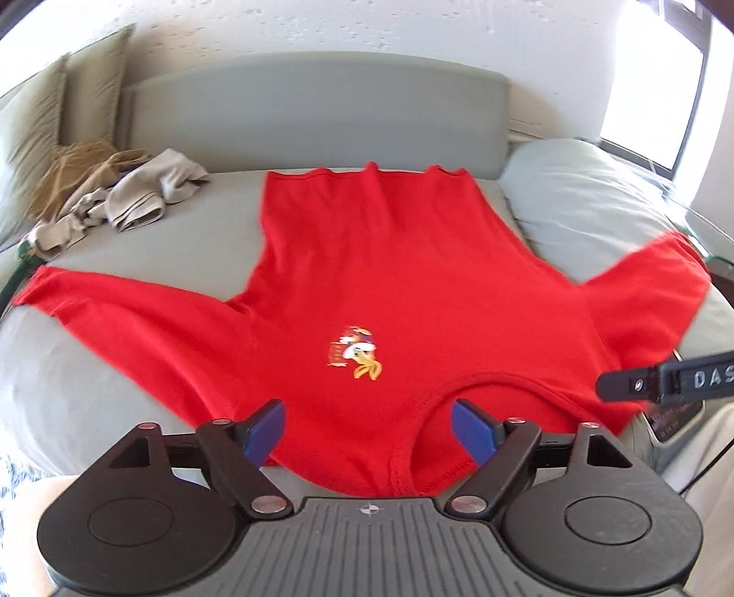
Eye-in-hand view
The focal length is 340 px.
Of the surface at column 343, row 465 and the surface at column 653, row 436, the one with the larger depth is the surface at column 653, row 436.
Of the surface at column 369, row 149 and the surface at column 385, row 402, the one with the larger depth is the surface at column 369, row 149.
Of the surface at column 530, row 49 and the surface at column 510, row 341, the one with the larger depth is the surface at column 530, row 49.
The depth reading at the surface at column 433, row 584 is 0.04 m.
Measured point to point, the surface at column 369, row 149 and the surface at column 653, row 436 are 0.64 m apart.
